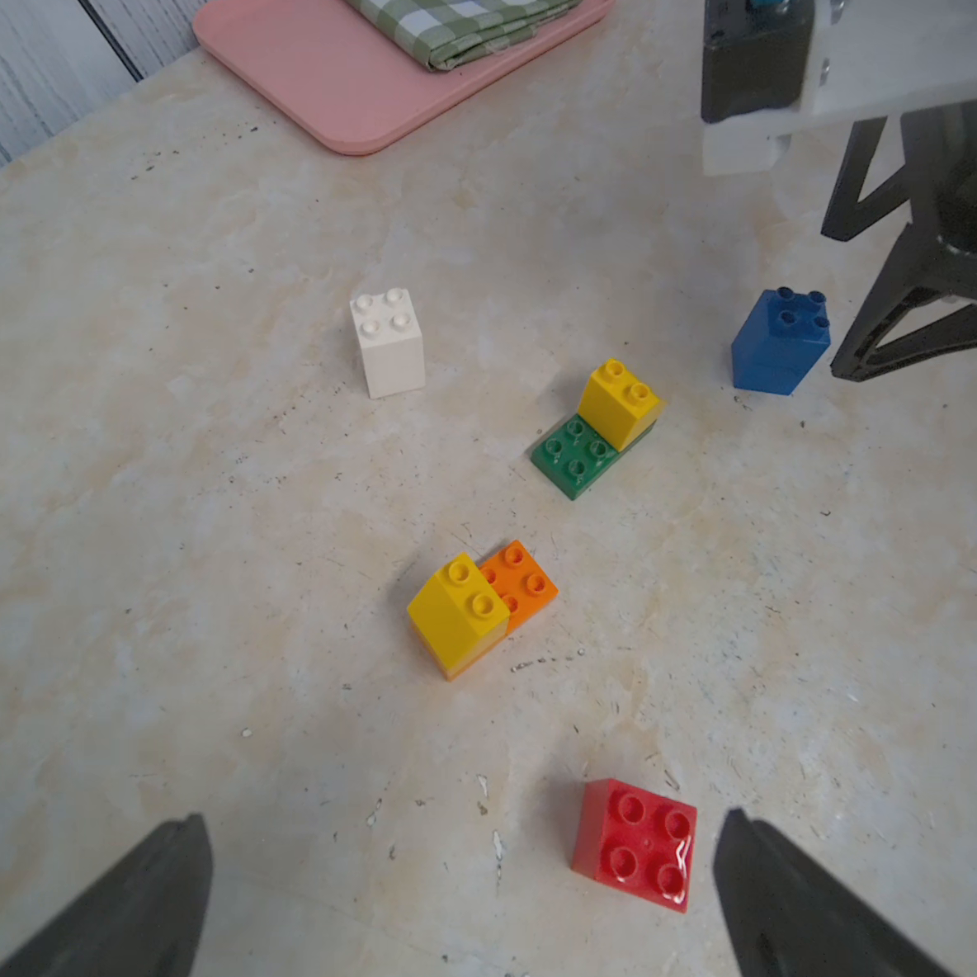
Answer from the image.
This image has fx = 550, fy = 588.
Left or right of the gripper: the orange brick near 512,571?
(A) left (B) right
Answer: B
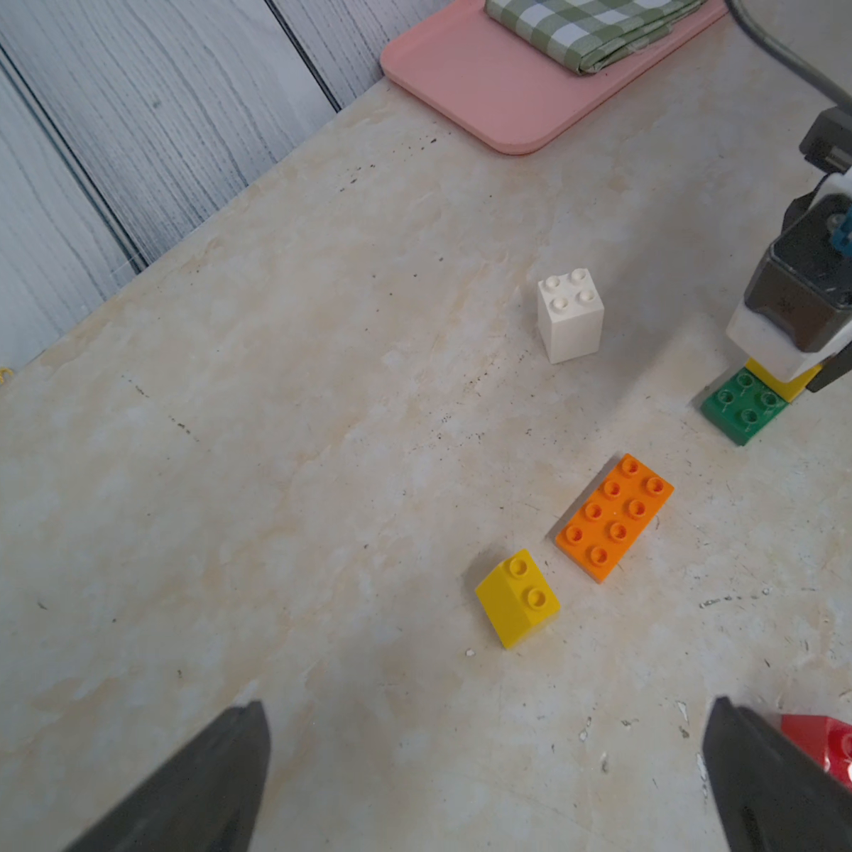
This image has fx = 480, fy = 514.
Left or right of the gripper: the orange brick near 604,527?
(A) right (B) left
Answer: A
